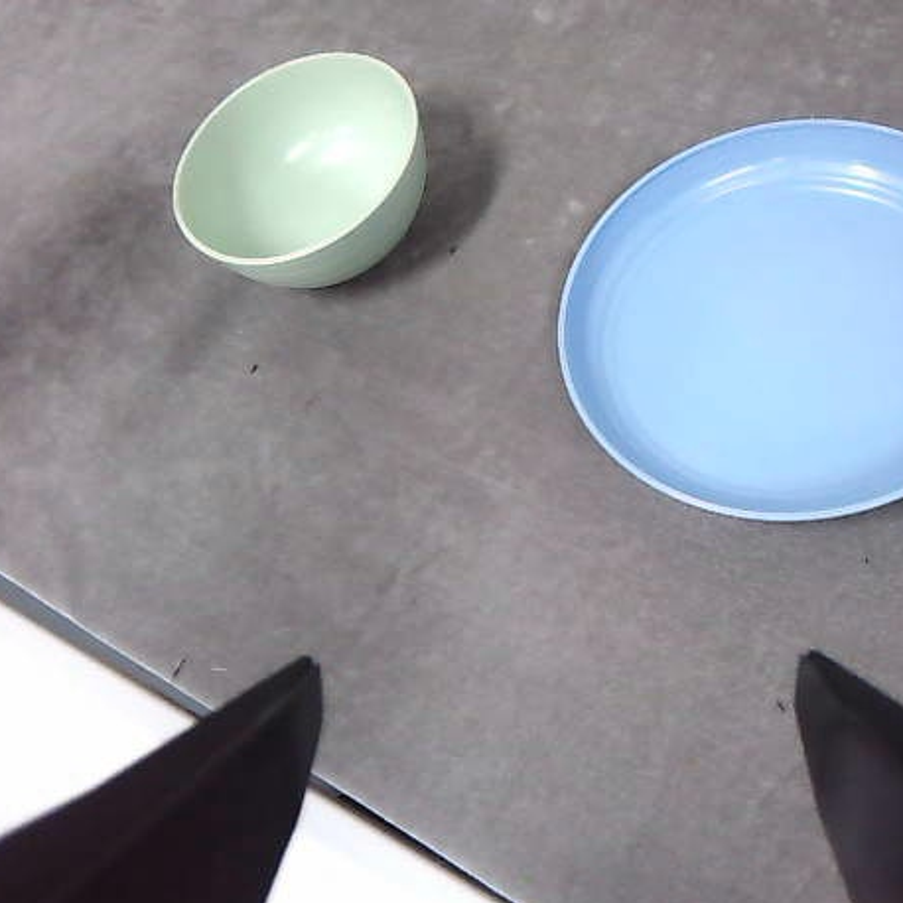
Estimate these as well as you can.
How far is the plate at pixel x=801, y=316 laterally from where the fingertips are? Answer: Just about 10.9 centimetres to the right.
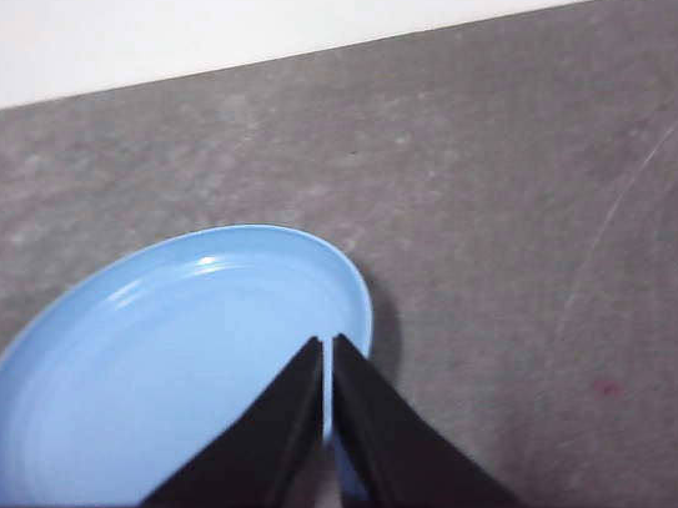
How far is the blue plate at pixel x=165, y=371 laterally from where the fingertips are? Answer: Just about 8.4 centimetres to the left.
